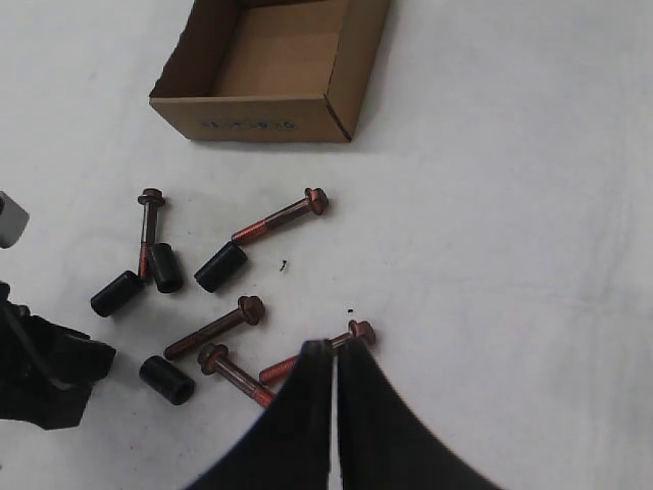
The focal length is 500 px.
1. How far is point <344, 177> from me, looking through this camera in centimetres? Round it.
34 cm.
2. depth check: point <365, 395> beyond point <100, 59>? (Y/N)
N.
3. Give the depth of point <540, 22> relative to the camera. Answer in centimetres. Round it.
34 cm.
